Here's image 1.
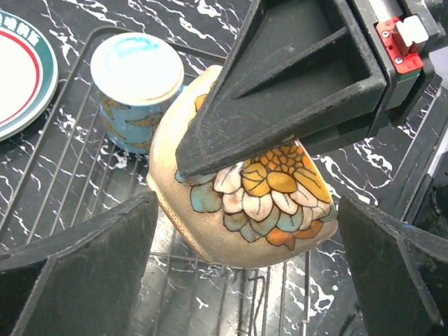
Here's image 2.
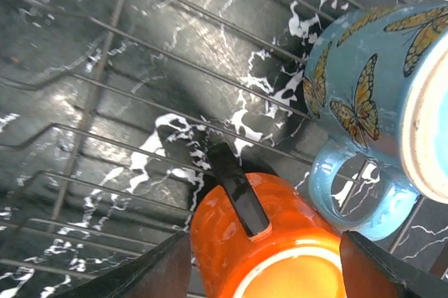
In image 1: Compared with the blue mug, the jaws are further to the right in the image.
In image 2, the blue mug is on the right.
